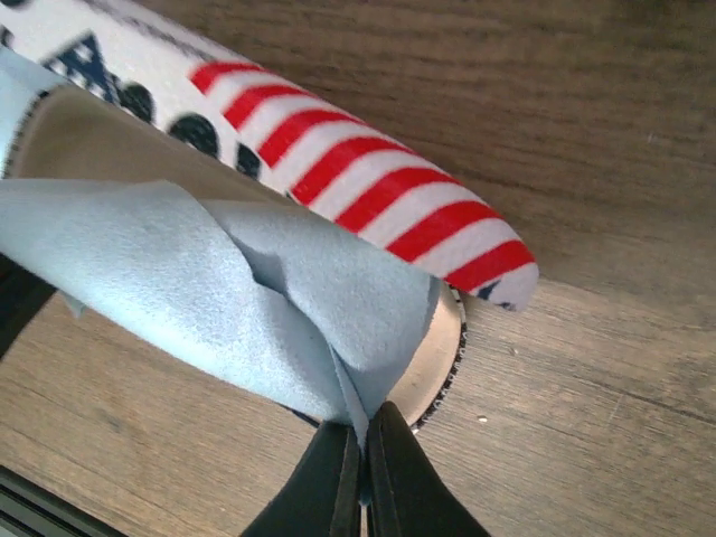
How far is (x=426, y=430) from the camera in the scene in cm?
15.2

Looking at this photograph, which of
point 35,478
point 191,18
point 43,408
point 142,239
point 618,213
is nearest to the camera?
point 142,239

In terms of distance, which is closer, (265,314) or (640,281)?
(265,314)

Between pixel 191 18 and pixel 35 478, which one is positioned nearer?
pixel 191 18

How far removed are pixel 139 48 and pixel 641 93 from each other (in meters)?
0.104

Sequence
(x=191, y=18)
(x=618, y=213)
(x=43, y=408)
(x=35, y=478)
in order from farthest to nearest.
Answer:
(x=35, y=478) > (x=43, y=408) > (x=191, y=18) > (x=618, y=213)

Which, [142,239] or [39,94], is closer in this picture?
[142,239]

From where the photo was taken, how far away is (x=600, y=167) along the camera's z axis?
4.22 inches

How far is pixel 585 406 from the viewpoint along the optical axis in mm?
129

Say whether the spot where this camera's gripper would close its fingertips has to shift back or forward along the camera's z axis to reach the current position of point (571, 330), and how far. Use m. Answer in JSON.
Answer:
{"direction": "forward", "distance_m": 0.028}

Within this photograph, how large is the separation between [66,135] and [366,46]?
0.292 feet

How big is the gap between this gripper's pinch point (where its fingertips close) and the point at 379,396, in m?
0.016

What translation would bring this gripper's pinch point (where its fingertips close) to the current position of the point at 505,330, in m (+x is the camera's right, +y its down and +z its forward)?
(0.043, -0.016, 0.035)

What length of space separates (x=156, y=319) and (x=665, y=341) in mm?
124

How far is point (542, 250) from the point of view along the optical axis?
119mm

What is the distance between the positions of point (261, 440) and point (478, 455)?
91 millimetres

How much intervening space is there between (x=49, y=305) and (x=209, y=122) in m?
0.198

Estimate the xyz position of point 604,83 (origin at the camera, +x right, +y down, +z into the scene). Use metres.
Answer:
(0.058, -0.043, 0.101)

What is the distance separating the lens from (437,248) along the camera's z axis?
0.058m

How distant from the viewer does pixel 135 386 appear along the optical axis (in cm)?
20.5

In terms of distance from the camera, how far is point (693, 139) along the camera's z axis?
99mm

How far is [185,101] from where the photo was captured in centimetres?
6.3

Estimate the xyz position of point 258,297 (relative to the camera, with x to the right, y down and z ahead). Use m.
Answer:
(-0.017, 0.005, 0.078)

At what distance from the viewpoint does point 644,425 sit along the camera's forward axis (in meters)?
0.124

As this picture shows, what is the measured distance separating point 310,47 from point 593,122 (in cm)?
7.8

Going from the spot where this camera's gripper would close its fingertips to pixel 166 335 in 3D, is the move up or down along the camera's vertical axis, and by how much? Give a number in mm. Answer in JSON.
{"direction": "up", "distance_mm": 22}

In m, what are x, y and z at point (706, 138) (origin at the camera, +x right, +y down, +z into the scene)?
(0.079, -0.029, 0.098)
